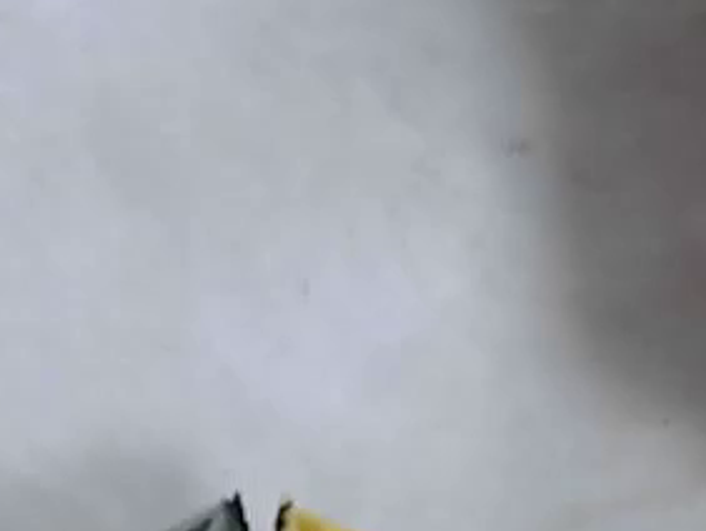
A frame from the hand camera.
Between the surface at x=329, y=88 and the surface at x=189, y=41, what's the distance? (in centimeters) Format: JSON Answer: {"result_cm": 2.3}
Between the surface at x=534, y=412 and the surface at x=464, y=111, what's the distance? (in centimeters) Format: JSON Answer: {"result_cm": 4.7}
Between the surface at x=404, y=91 and the surface at x=309, y=78, what's the distance? (in centimeters) Format: JSON Answer: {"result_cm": 1.5}
How far from the camera would you say the surface at x=404, y=91 is? (in centimeters) Format: JSON Answer: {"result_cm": 17.7}
How far into the scene is the surface at x=351, y=384, counting from the camera? (in centimeters) Format: JSON Answer: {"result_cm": 17.1}
Estimate the camera's range to the surface at x=189, y=41. (in centimeters) Format: JSON Answer: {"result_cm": 17.8}
Report the depth value at the surface at x=309, y=78. (in centimeters) Format: JSON Answer: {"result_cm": 17.7}
